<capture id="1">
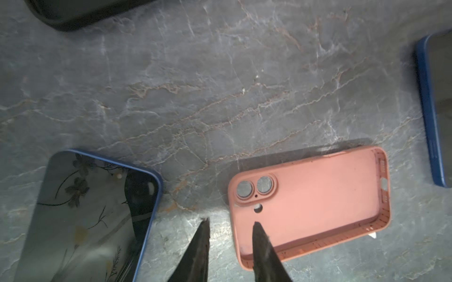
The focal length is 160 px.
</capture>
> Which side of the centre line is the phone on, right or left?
left
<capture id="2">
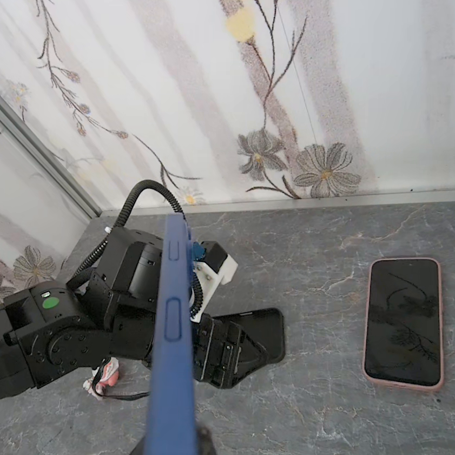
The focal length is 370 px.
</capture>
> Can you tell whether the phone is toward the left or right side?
right
